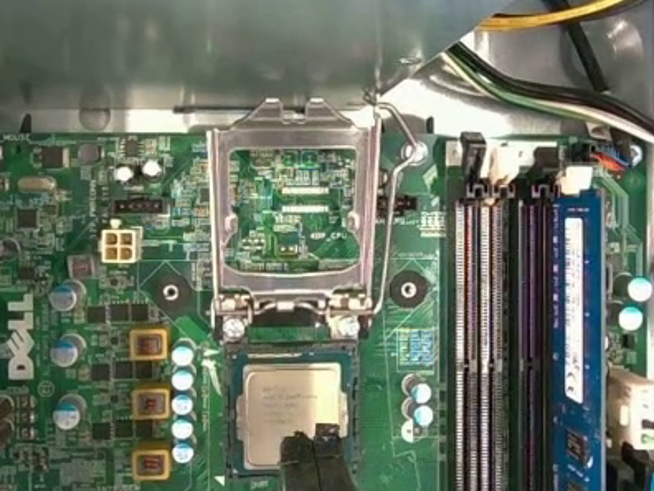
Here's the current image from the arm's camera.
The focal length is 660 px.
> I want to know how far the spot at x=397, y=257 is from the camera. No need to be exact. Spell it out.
Twenty-one centimetres.
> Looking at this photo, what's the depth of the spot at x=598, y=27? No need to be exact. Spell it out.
Twenty-three centimetres.
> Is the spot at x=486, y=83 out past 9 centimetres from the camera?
Yes.
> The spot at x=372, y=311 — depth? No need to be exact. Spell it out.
Twenty-one centimetres.
